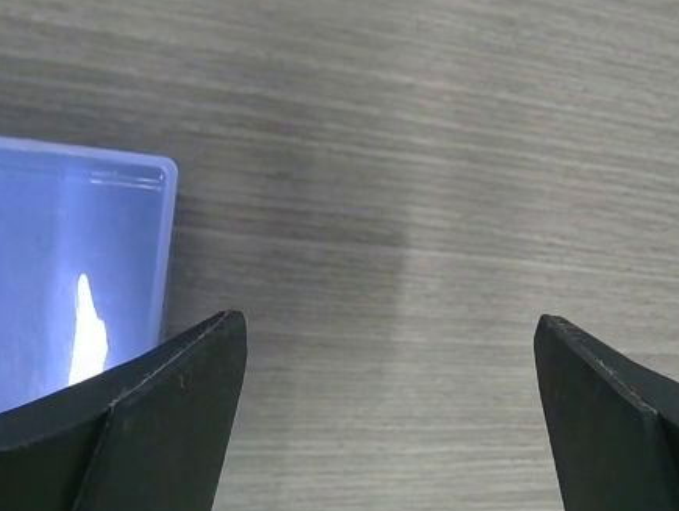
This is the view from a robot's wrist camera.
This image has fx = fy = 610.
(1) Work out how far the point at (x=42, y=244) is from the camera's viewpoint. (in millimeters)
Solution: Around 190 mm
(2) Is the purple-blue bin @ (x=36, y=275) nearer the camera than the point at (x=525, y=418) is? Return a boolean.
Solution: True
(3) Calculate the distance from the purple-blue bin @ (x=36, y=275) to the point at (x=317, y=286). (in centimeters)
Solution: Around 8.5 cm
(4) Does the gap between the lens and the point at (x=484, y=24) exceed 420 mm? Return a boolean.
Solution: False
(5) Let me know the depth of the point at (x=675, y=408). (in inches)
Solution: Around 3.3 in
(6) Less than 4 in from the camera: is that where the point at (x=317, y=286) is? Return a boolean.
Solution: False
